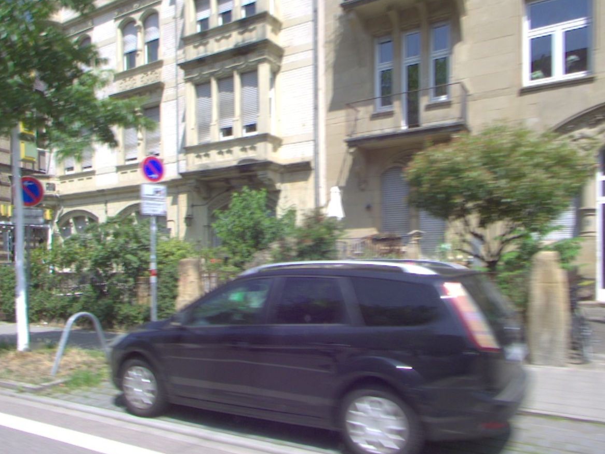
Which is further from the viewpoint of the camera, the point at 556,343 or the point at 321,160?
the point at 321,160

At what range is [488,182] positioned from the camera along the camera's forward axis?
7774 mm

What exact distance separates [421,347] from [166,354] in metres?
2.66

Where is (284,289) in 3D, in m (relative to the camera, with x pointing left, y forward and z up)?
(0.16, 4.53, -0.53)

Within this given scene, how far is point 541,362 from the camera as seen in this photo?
704cm

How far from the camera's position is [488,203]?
30.4 feet

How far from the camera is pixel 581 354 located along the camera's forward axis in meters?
7.46

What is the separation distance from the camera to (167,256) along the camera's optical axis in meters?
11.1

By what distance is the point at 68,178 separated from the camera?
22.0 m

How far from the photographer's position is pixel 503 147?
8235 mm

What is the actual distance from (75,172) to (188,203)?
7031 mm

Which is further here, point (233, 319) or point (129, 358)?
point (129, 358)

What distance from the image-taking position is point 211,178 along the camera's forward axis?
17101mm

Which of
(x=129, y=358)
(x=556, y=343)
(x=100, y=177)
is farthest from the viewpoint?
(x=100, y=177)

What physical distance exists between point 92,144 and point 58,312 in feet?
22.4

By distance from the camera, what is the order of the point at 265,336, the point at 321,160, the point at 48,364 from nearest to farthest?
the point at 265,336, the point at 48,364, the point at 321,160

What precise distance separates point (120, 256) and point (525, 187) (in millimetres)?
8819

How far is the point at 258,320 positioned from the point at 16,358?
16.9ft

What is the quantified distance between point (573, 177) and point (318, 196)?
351 inches

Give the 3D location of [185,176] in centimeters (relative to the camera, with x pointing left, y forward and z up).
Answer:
(394, 1728, 163)

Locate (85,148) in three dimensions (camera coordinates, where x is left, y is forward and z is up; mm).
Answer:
(3209, 7586, 1111)

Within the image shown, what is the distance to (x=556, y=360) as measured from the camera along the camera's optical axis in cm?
695
